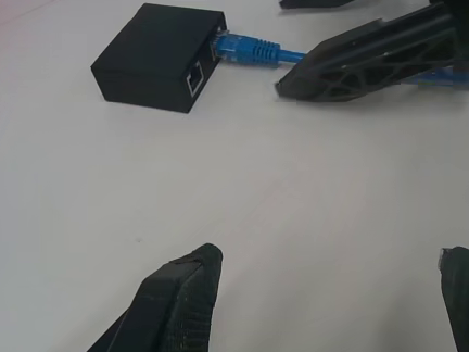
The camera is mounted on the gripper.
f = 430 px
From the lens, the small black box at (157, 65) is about 0.19 meters away.
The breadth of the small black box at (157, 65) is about 0.05 meters.
